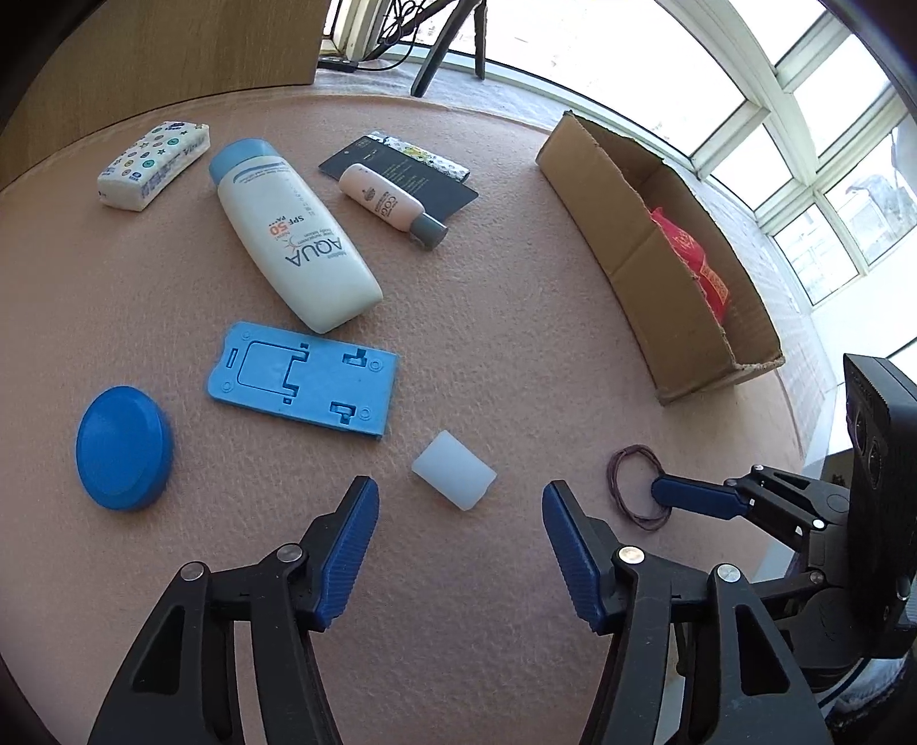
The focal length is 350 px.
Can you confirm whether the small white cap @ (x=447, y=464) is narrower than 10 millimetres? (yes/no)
no
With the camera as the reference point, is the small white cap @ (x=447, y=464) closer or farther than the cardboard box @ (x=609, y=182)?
closer
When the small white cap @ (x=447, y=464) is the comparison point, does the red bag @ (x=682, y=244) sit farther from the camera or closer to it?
farther
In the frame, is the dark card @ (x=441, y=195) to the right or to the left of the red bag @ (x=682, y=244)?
left
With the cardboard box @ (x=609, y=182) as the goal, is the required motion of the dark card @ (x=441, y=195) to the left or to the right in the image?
right
